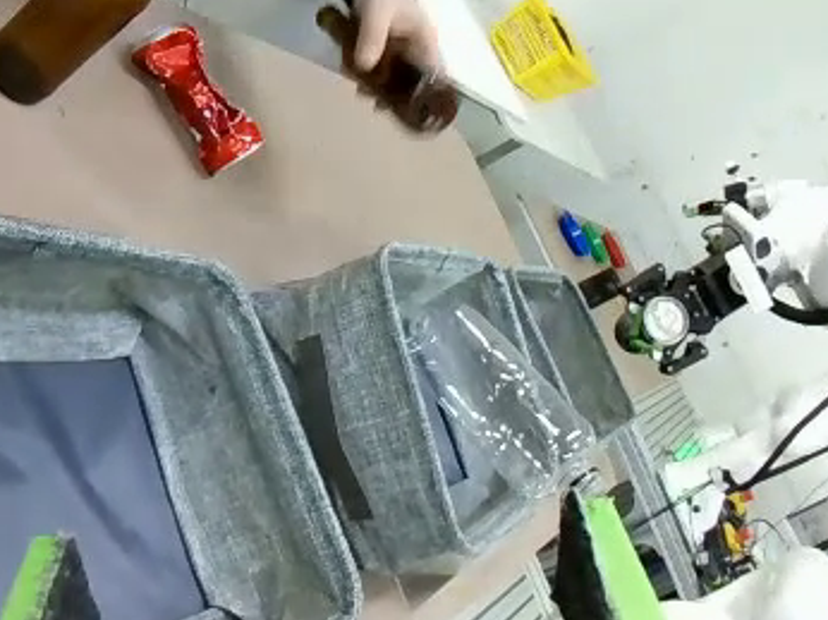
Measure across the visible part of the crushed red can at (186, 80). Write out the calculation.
True span ~ 11.9 cm
Opposite edges: (156, 34), (239, 160)
Span in the image = sqrt((239 - 156)**2 + (160 - 34)**2) = 151 px
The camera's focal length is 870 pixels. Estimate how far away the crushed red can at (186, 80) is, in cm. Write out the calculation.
Depth = focal length * true span / span in the image = 870 * 11.9 / 151 = 68.6 cm
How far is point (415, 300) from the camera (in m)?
0.727
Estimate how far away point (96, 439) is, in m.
0.457
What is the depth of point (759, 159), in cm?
318.0
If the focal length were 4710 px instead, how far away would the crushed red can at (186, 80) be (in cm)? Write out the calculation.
Depth = focal length * true span / span in the image = 4710 * 11.9 / 151 = 371.2 cm
